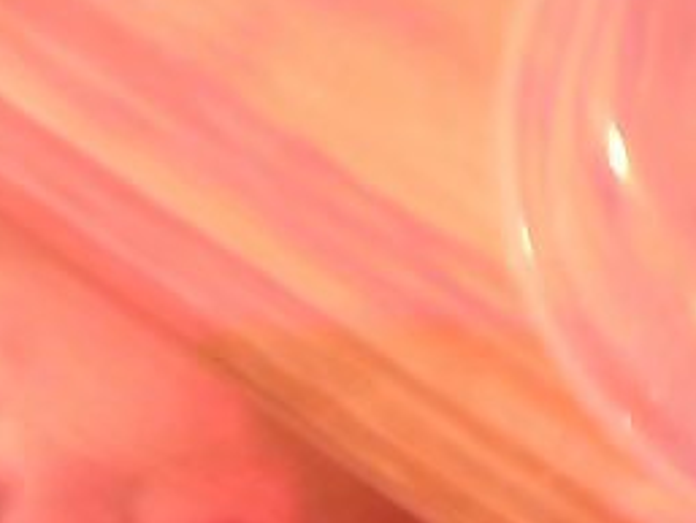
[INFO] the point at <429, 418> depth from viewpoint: 24.6 centimetres.
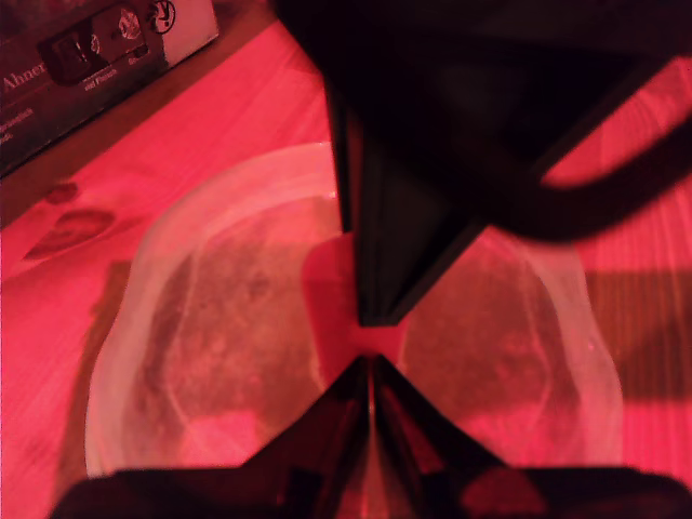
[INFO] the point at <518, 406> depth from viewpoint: 18.0 centimetres.
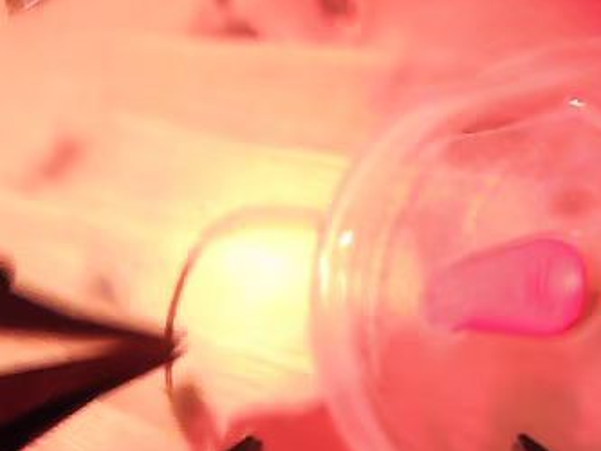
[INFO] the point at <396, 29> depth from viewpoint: 35.3 centimetres.
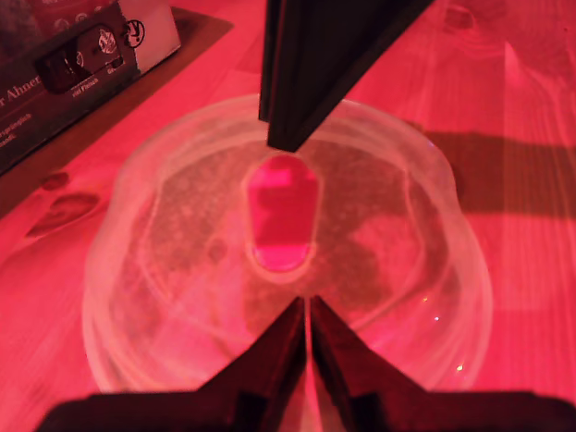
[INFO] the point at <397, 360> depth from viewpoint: 17.5 centimetres.
